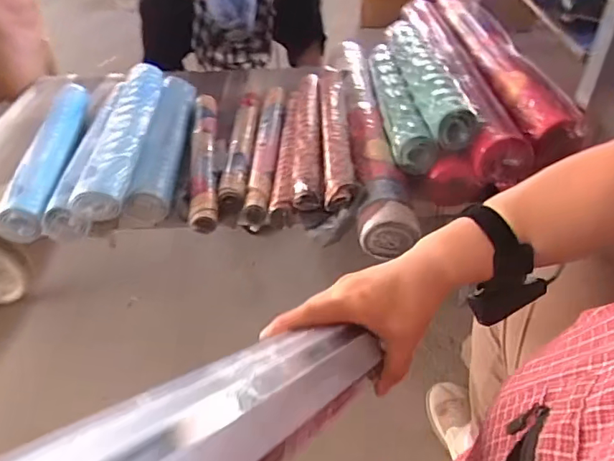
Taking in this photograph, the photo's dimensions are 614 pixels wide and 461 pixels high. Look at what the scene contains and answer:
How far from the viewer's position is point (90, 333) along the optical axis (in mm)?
1178

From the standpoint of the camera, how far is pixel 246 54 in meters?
1.762

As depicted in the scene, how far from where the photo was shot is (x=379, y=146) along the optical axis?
0.974 m

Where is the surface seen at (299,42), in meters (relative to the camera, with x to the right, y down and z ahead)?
(-0.025, -0.619, 1.686)

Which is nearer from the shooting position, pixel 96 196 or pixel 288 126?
pixel 96 196

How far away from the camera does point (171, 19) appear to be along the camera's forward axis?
1.647 m

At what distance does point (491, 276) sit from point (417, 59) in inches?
27.03

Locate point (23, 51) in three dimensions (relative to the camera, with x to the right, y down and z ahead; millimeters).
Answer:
(-934, -589, 1688)

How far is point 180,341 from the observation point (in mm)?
1225

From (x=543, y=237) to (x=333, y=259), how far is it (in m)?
0.885

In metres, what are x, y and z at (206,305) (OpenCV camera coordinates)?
(-0.244, 0.181, 1.240)

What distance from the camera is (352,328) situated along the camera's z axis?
0.449 m

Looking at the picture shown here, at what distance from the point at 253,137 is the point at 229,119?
21.8cm

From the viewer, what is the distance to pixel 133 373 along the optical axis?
3.979 ft

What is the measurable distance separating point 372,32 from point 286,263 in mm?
1644

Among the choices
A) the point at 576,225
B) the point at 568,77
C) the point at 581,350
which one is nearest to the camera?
the point at 581,350

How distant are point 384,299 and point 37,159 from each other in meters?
0.843

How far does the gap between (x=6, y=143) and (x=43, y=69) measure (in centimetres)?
66.7

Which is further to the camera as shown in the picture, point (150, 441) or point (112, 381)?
point (112, 381)

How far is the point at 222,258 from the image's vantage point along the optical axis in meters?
1.252

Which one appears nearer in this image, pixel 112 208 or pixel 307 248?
pixel 112 208

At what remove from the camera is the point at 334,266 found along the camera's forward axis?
1323 millimetres

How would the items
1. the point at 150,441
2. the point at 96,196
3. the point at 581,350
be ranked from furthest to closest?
the point at 96,196 → the point at 581,350 → the point at 150,441
